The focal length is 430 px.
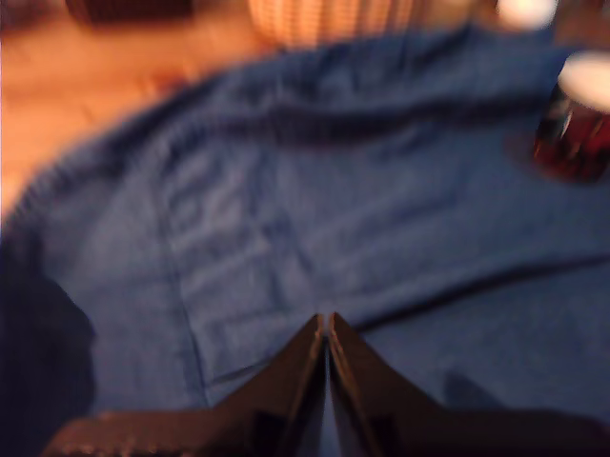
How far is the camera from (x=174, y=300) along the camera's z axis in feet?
0.871

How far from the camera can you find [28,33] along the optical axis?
0.485 metres

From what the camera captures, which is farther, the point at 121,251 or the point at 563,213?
the point at 563,213

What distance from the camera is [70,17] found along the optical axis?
517mm

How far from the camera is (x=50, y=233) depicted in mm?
291

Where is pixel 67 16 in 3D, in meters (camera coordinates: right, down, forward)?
(-0.289, -0.260, 0.518)

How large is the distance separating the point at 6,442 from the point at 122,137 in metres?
0.225

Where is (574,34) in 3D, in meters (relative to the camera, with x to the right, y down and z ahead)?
(0.382, -0.285, 0.618)

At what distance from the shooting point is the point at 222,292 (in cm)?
27.2

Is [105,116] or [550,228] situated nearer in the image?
[550,228]

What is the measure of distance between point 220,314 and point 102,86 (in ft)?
0.982

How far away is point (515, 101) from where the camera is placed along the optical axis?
41.1 centimetres

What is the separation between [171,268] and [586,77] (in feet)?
1.274

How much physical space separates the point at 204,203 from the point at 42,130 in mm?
176

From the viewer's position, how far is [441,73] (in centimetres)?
43.2

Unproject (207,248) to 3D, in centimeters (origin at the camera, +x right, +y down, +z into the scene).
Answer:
(-6.9, 1.1, 29.4)

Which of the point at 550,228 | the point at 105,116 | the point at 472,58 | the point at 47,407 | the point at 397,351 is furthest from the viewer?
the point at 472,58

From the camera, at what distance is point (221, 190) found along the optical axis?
334mm

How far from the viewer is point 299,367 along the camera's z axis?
0.305 ft

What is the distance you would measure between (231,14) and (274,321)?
1.507 ft

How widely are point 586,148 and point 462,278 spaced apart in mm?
186

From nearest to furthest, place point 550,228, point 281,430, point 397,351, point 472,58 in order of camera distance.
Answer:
point 281,430 < point 397,351 < point 550,228 < point 472,58

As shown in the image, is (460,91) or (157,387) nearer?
(157,387)
